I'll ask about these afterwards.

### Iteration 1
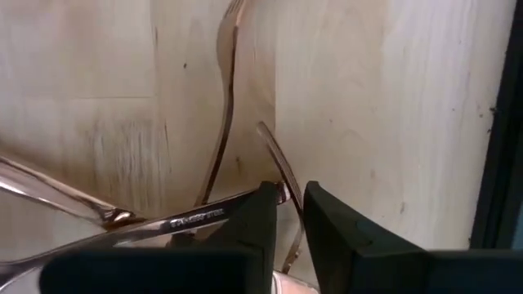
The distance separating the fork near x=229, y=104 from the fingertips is 4 cm.

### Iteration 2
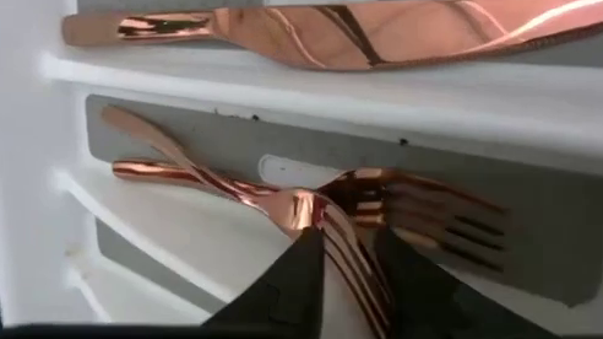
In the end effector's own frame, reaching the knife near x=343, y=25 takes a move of 0 cm left, 6 cm up and 3 cm forward.
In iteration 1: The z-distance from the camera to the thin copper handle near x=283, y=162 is 12 cm.

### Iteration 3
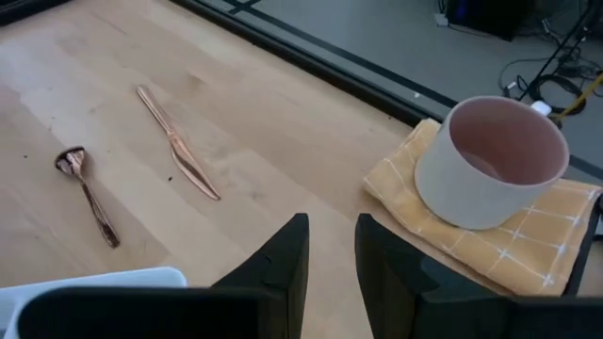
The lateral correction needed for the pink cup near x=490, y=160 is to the right.
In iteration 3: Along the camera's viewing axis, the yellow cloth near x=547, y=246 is 26 cm out.

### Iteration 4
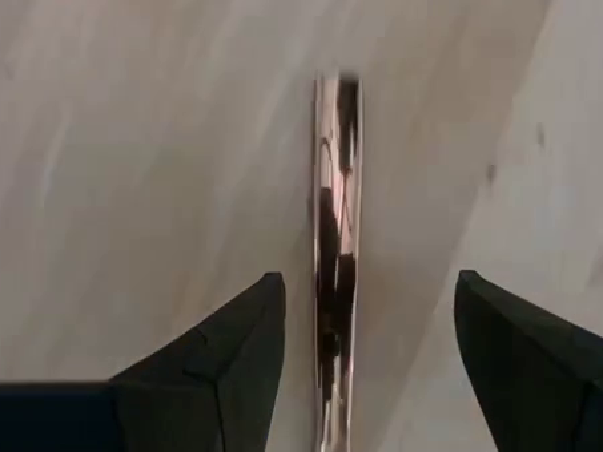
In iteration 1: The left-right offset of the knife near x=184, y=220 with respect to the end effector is 4 cm left.
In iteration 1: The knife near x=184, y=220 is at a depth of 11 cm.
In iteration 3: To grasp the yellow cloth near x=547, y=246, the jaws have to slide right.
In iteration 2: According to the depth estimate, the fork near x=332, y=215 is 12 cm from the camera.
